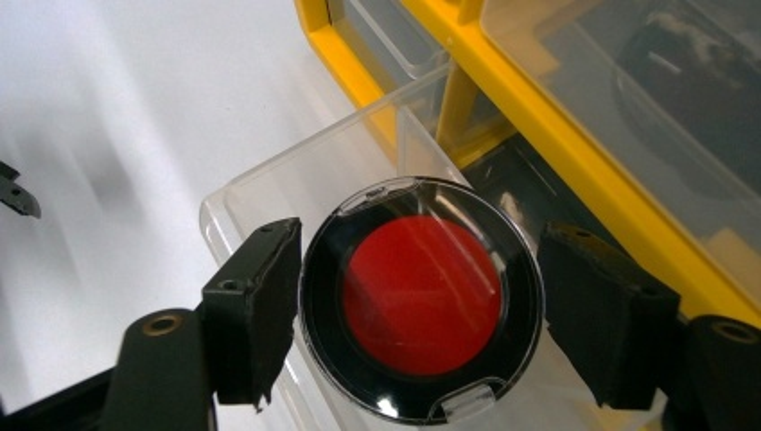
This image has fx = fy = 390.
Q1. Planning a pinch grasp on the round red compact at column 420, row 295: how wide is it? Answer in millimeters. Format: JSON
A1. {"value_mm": 51}

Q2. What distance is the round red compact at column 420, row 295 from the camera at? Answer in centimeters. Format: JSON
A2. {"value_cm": 8}

